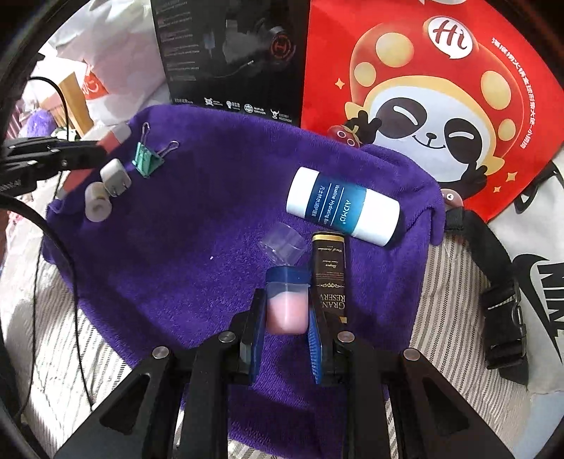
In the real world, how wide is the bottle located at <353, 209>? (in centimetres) 3.3
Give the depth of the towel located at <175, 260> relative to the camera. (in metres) 0.146
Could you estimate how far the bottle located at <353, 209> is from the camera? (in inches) 5.2
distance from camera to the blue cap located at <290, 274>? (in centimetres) 10.9
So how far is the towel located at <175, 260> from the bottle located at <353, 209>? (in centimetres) 13.0
